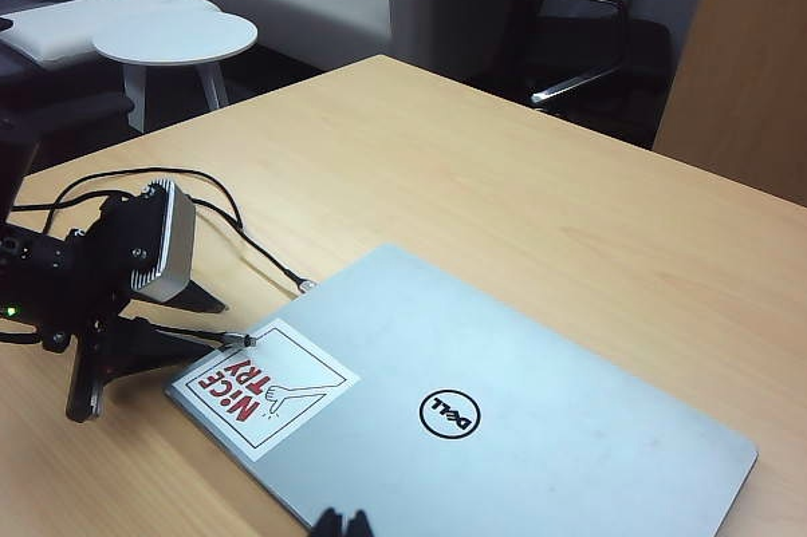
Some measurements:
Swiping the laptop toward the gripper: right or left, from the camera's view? Left
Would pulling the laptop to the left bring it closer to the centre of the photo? Yes
